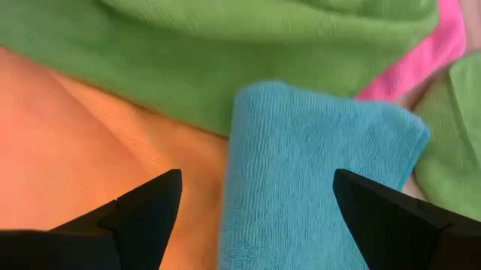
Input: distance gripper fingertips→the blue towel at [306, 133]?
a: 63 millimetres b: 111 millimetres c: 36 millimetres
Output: a
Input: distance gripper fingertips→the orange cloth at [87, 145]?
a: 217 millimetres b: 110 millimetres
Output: b
